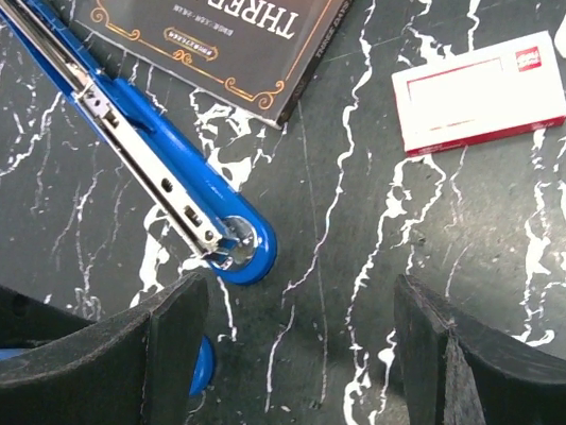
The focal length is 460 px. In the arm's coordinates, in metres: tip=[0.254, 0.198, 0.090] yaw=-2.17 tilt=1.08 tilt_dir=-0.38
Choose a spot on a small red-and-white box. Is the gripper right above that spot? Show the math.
Small red-and-white box: pixel (479, 92)
Where the gripper would land: (362, 290)
Offset right in the picture ≈ 0.058 m
Offset up in the picture ≈ 0.085 m
Picture right, in the arm's axes = (cos(yaw), sin(yaw)) = (cos(-2.17), sin(-2.17)) = (-0.564, -0.826)
Picture up, in the arm's axes = (-sin(yaw), cos(yaw)) = (0.826, -0.564)
Move = offset right * picture right + offset up * picture up = 0.058 * (-0.564, -0.826) + 0.085 * (0.826, -0.564) = (0.037, -0.096) m
Target = tip + move = (0.254, 0.198) + (0.037, -0.096) = (0.291, 0.102) m
Length of the move = sqrt(0.037^2 + (-0.096)^2) = 0.103 m
Lined up (within 0.02 m)? 0.103 >= 0.02, so no
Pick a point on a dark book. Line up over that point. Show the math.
Dark book: pixel (221, 13)
Where the gripper would land: (362, 290)
Offset right in the picture ≈ -0.072 m
Offset up in the picture ≈ 0.152 m
Picture right, in the arm's axes = (cos(yaw), sin(yaw)) = (cos(-2.17), sin(-2.17)) = (-0.564, -0.826)
Picture up, in the arm's axes = (-sin(yaw), cos(yaw)) = (0.826, -0.564)
Move = offset right * picture right + offset up * picture up = -0.072 * (-0.564, -0.826) + 0.152 * (0.826, -0.564) = (0.166, -0.026) m
Target = tip + move = (0.254, 0.198) + (0.166, -0.026) = (0.420, 0.172) m
Length of the move = sqrt(0.166^2 + (-0.026)^2) = 0.168 m
Lined up before the move (within 0.02 m)? 0.168 >= 0.02, so no
